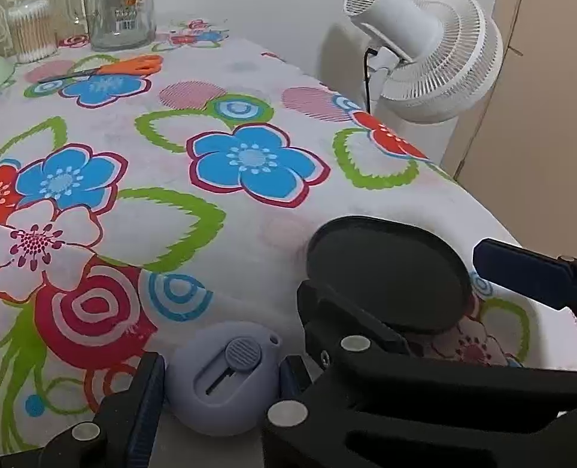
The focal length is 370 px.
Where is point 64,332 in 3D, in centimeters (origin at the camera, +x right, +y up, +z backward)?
(-8.7, -3.8, -12.1)

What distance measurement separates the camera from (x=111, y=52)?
0.342 meters

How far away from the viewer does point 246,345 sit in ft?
0.391

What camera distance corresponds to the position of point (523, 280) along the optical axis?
0.134 meters

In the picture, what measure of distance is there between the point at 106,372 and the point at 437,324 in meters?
0.126

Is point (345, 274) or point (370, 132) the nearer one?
point (345, 274)

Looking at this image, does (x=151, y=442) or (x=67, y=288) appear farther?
(x=67, y=288)

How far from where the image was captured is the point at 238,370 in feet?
0.376

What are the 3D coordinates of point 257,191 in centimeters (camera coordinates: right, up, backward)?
(-1.6, 2.3, -19.5)

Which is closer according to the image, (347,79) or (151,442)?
(151,442)

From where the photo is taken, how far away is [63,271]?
140 mm

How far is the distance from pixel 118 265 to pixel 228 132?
0.123 metres

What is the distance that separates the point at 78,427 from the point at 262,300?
9.1cm

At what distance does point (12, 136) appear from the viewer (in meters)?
0.213

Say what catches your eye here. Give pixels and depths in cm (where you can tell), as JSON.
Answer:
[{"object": "cotton swab tub", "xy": [29, 30], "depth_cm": 30.7}, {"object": "flowered tablecloth", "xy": [155, 186], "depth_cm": 18.8}, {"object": "tray", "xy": [388, 275], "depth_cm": 14.9}, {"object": "glass jar", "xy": [119, 0]}, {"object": "white floor fan", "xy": [424, 42], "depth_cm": 54.1}, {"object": "round lavender utility cutter", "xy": [224, 386], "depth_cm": 11.1}]

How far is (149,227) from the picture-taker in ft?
0.545

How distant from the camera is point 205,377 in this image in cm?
11.1

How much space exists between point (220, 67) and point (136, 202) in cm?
20.0
